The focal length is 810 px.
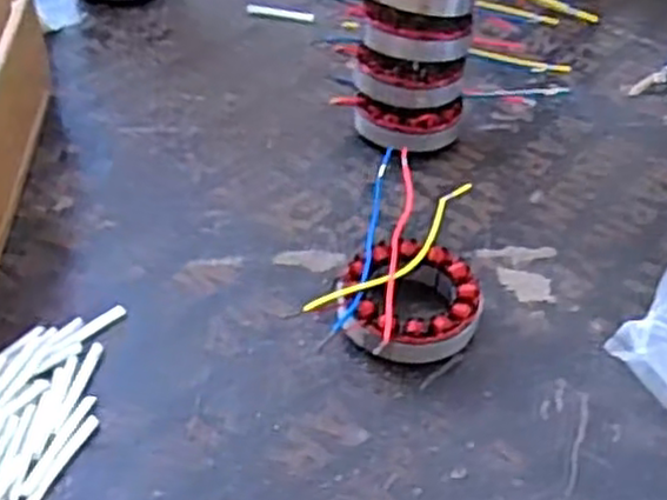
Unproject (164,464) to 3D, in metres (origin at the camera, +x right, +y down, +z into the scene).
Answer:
(-0.090, 0.114, 0.434)

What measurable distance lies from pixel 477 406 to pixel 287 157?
0.878 ft

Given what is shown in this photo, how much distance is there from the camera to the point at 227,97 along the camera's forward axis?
701 millimetres

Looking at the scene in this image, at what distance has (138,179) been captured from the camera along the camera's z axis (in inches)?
24.20

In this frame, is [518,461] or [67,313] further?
[67,313]

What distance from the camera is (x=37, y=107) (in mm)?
633

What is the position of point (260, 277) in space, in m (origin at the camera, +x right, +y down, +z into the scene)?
(-0.047, 0.018, 0.542)

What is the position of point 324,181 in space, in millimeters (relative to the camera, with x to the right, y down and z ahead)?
(-6, -50, 620)

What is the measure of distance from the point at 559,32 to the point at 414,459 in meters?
0.523

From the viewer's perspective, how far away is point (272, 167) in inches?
24.83

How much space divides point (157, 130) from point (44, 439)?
297 mm

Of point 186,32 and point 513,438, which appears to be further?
point 186,32

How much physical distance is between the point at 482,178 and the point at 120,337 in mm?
298

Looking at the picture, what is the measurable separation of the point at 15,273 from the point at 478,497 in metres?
0.322

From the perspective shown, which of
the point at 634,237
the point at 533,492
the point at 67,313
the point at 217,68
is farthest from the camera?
the point at 217,68

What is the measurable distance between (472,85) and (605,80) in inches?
4.95

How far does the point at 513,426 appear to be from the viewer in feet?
1.496

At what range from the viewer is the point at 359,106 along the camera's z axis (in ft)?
2.129

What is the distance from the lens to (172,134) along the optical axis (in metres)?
0.657

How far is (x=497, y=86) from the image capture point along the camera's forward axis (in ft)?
2.388

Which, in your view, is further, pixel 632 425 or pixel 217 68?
pixel 217 68

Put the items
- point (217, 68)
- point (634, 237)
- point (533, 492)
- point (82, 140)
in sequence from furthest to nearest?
point (217, 68)
point (82, 140)
point (634, 237)
point (533, 492)

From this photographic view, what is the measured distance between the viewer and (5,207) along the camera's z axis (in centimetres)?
54.3
